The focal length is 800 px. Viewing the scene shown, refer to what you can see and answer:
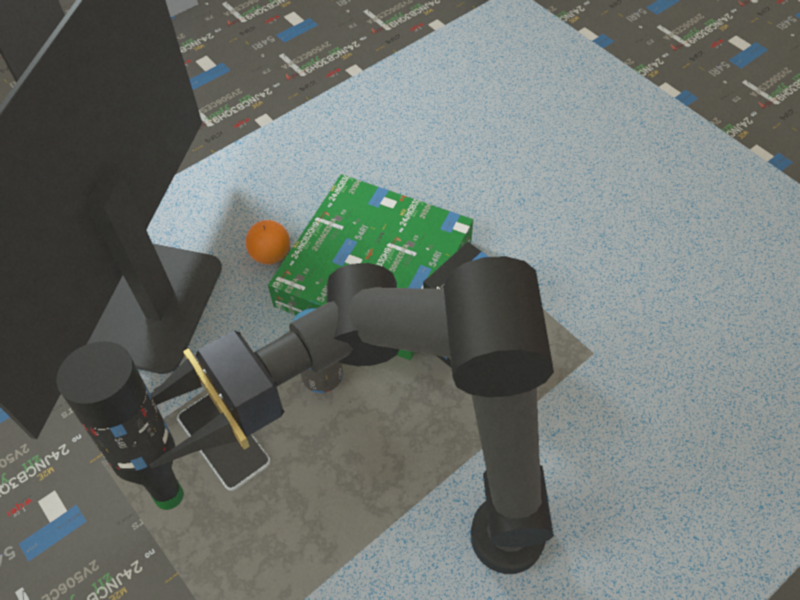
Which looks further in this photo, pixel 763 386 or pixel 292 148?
pixel 292 148

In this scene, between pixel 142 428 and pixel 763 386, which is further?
pixel 763 386

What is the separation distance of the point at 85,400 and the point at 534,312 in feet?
1.16

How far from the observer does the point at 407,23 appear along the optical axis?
2.69 meters

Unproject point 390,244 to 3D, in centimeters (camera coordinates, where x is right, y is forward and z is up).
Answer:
(-1.5, 123.7, 8.6)

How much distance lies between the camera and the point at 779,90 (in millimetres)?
2486

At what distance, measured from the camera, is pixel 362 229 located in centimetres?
125.4

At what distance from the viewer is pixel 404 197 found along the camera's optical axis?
1.29m

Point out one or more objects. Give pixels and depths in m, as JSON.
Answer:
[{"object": "bottle", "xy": [121, 417], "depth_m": 0.655}]

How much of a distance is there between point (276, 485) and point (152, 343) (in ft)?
0.98

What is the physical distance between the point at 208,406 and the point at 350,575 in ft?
1.04

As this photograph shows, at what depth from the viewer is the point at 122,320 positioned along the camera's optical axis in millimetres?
1230

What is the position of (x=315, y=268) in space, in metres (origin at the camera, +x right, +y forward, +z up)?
(-0.128, 1.214, 0.048)

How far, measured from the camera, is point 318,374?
1.11 m

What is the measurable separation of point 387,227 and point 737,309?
555 mm

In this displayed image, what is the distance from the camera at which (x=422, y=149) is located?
1429 millimetres

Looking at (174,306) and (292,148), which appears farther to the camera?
(292,148)

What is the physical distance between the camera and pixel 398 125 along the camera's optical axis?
146.2 cm
